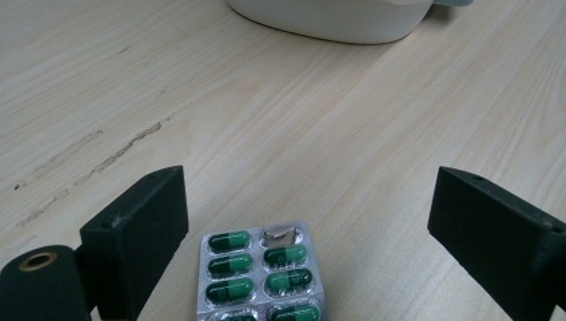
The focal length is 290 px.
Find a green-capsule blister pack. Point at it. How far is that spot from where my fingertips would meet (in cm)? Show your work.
Where the fingertips would meet: pixel (307, 179), depth ≈ 11.4 cm
Green-capsule blister pack: pixel (260, 282), depth ≈ 13.6 cm
Ahead = object depth − fingertip depth = 13.6 − 11.4 = 2.2 cm
Right of the fingertips ≈ -2.0 cm
Down from the fingertips ≈ 5.0 cm
Straight-line distance = √(ahead² + right² + down²) = √(2.2² + (-2.0)² + 5.0²) = 5.8 cm
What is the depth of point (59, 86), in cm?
20.6
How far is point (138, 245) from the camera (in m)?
0.069
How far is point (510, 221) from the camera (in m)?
0.056
